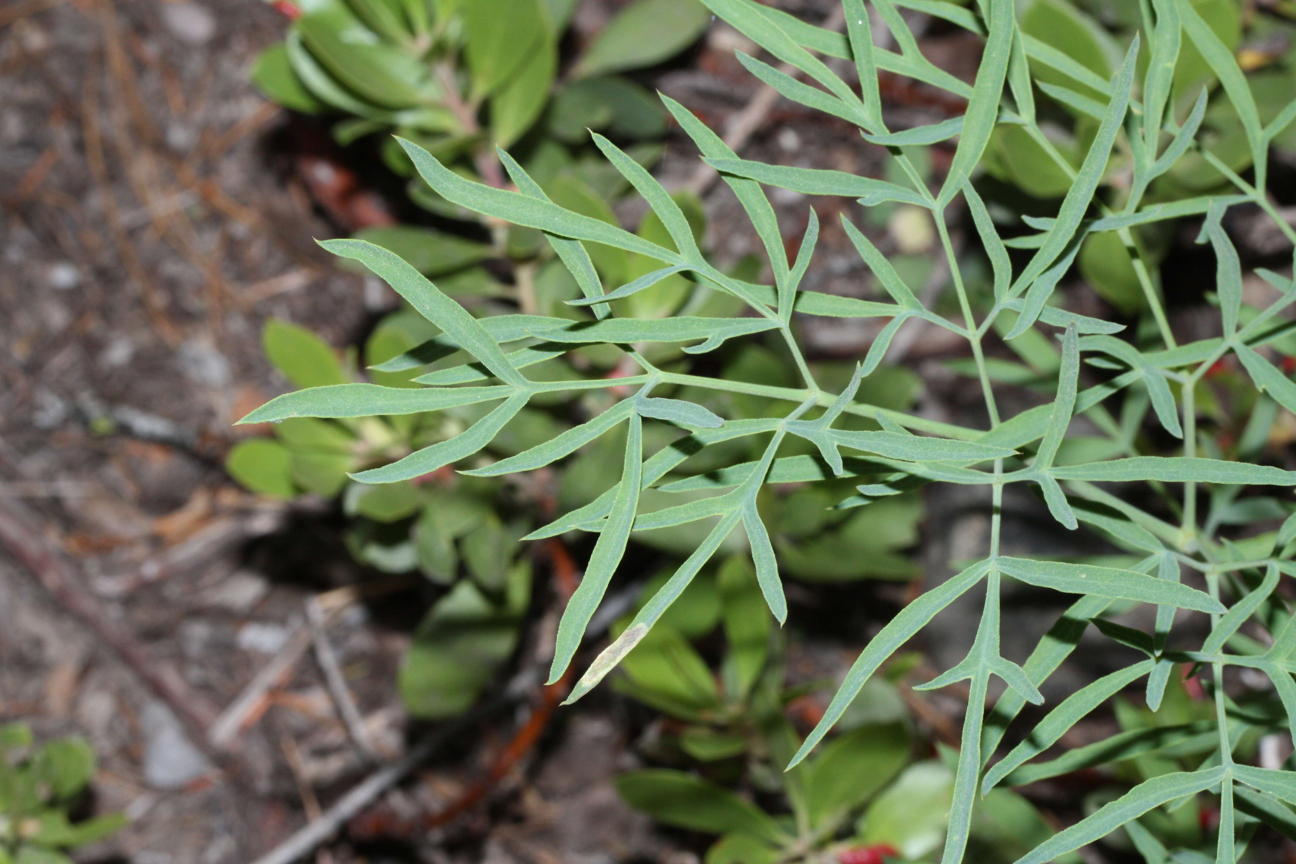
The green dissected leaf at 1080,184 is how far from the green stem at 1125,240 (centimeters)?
Around 3.6 centimeters
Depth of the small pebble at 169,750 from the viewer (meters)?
Around 0.550 meters
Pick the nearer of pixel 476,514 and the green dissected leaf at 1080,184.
The green dissected leaf at 1080,184
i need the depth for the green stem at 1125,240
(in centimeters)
Around 31.3 centimeters
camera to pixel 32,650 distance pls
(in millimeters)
Around 555 millimeters
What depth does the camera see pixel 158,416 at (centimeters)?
Around 56.2 centimeters
